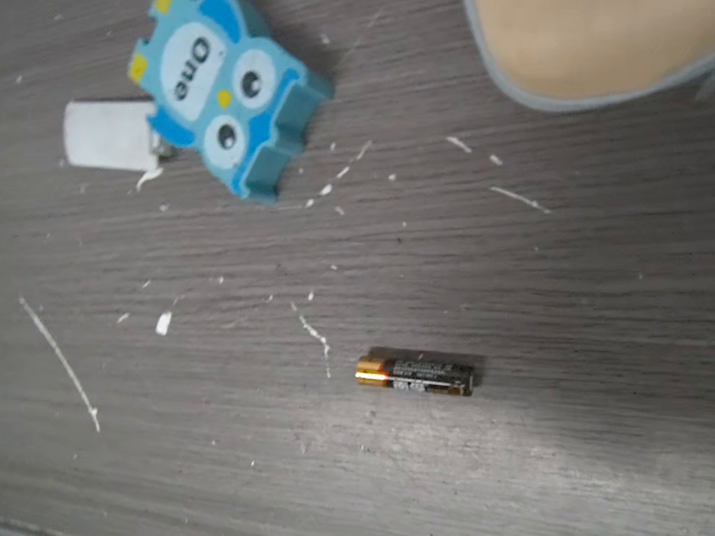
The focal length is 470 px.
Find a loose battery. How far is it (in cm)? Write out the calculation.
Pixel: (415, 373)
Edges: (356, 369), (473, 380)
Apparent size = √((473 - 356)² + (380 - 369)²) = 118 px
Real size ≈ 4.3 cm
Depth = focal length × real size / apparent size = 470 × 4.3 / 118 = 17.1 cm
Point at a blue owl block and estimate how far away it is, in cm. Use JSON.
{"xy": [228, 91], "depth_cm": 16.3}
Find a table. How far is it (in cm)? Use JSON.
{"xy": [699, 488], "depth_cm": 14.7}
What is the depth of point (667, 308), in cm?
14.3
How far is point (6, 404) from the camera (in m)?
0.263
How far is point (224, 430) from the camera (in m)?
0.211
